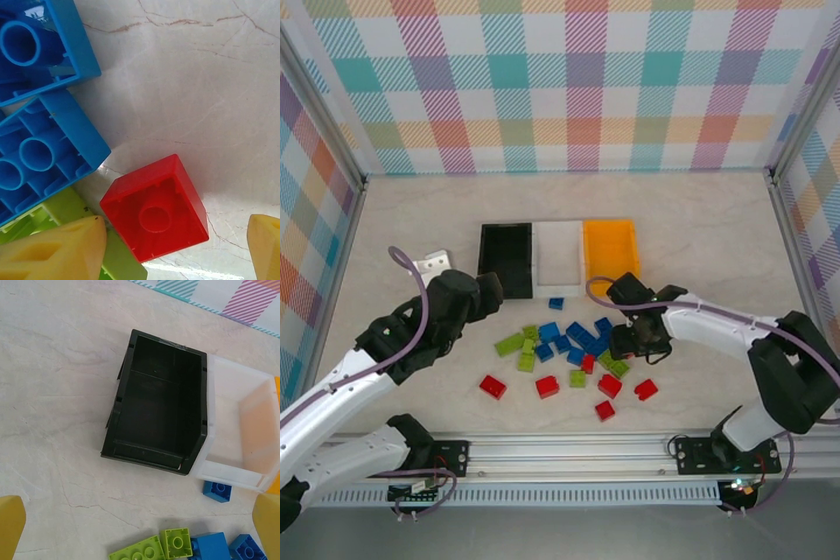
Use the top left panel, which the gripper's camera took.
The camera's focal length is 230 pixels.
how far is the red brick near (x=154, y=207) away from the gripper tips 0.6 in.
